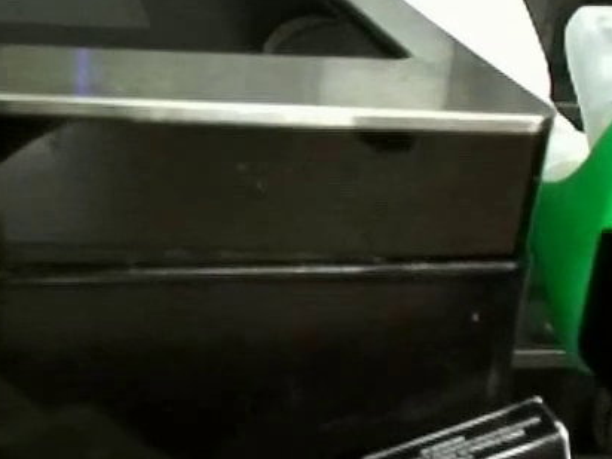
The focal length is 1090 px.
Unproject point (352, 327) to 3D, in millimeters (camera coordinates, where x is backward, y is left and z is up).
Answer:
(-215, -8, -18)

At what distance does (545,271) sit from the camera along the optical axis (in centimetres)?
30.2

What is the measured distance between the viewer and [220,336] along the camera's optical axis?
0.208 meters

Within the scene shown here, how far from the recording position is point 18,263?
0.192 m

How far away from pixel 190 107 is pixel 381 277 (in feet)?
0.164

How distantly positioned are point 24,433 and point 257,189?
0.107 m

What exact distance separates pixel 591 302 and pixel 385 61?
0.074 meters

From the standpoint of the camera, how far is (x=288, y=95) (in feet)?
0.651

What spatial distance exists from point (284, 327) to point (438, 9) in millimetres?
209

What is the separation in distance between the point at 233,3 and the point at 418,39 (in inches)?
2.38

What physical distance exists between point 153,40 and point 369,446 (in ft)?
0.323

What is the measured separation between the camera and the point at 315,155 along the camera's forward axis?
0.197 m

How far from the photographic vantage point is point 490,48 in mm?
377

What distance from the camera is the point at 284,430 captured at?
22.1 cm

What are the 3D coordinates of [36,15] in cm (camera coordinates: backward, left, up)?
(-25.1, 6.4, 5.1)

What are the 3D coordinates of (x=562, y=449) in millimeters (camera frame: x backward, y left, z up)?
(-228, -48, -42)

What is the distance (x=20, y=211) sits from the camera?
0.188m

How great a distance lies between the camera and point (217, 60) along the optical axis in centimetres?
20.7
